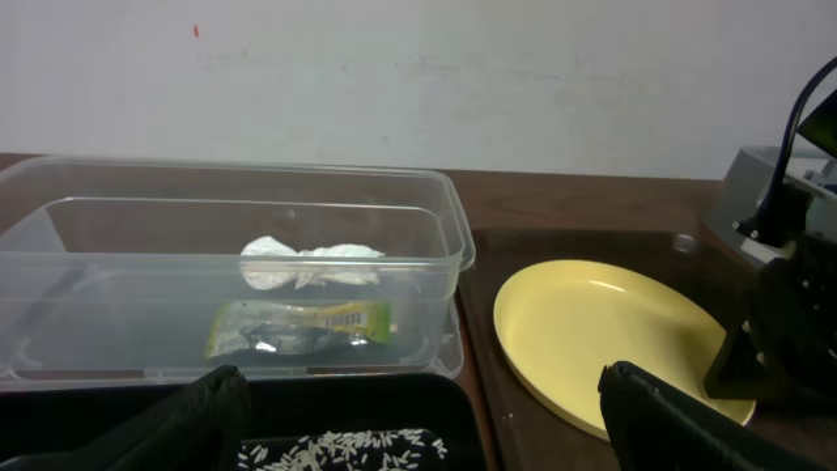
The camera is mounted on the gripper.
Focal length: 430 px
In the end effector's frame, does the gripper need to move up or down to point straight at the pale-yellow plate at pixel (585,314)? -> down
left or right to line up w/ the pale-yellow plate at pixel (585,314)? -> right
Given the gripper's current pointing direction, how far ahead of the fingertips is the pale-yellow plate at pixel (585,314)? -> 0.22 metres
